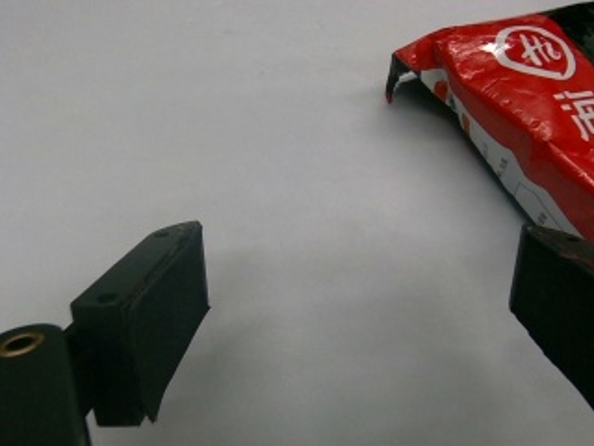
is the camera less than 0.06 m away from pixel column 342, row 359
Nope.

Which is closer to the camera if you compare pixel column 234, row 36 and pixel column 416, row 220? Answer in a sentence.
Of pixel column 416, row 220 and pixel column 234, row 36, the one nearer the lens is pixel column 416, row 220.

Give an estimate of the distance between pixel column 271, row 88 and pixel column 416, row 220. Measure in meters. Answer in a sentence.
Measured in 3D, the distance from pixel column 271, row 88 to pixel column 416, row 220 is 0.088 m.

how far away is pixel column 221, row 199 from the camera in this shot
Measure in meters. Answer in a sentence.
The distance between the camera and pixel column 221, row 199 comes out to 0.143 m.

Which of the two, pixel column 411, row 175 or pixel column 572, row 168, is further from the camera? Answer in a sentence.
In terms of distance to the camera, between pixel column 411, row 175 and pixel column 572, row 168 the larger belongs to pixel column 411, row 175.

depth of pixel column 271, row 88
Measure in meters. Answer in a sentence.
The depth of pixel column 271, row 88 is 0.178 m.

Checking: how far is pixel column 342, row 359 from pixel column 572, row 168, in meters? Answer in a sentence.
distance from pixel column 342, row 359 to pixel column 572, row 168 is roughly 0.082 m

